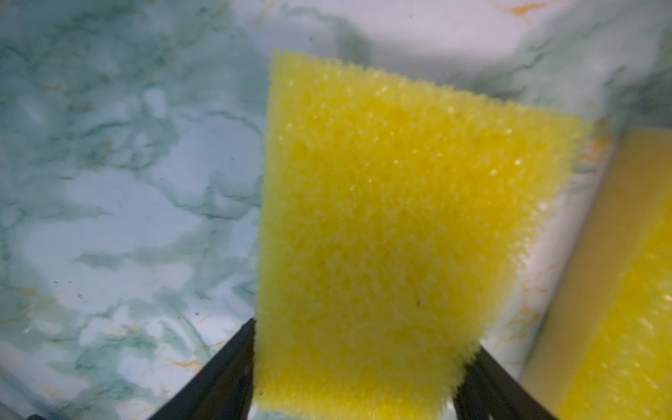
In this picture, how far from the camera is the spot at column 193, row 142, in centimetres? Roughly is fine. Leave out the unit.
8
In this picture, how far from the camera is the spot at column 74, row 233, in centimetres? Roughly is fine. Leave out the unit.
10
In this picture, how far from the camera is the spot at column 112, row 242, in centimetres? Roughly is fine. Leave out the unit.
10
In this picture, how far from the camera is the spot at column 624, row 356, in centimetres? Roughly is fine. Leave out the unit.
7
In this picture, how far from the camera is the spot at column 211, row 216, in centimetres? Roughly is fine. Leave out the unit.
9
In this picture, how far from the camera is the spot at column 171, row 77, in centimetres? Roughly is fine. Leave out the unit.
7
